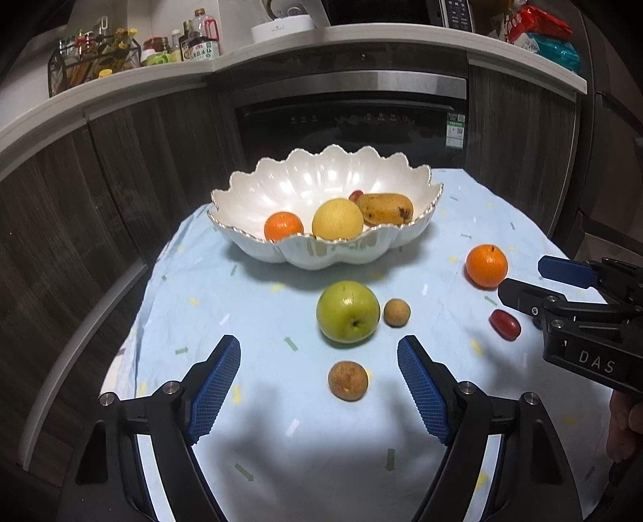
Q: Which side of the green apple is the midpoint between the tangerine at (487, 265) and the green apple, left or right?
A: right
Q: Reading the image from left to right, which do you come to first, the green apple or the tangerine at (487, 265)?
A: the green apple
